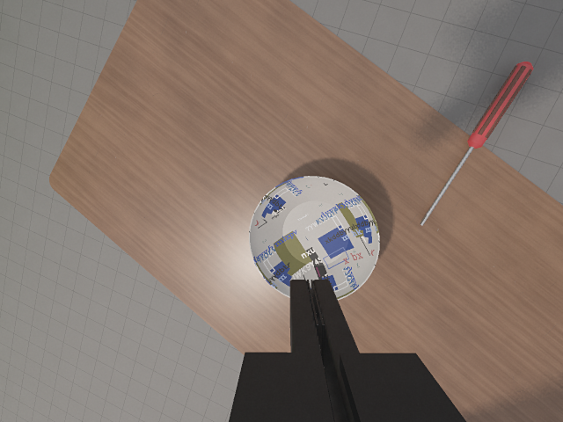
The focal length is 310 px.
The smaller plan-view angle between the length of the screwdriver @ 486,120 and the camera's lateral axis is 63 degrees.
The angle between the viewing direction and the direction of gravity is 16 degrees.
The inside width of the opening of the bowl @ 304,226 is 0.115m.
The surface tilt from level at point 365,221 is 52 degrees.
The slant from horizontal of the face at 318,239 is 0 degrees.
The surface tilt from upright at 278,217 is 45 degrees.
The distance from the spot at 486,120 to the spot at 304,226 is 0.178m.
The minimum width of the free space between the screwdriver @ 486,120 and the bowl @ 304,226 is 0.046m.
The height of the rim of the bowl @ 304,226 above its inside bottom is 0.031m.
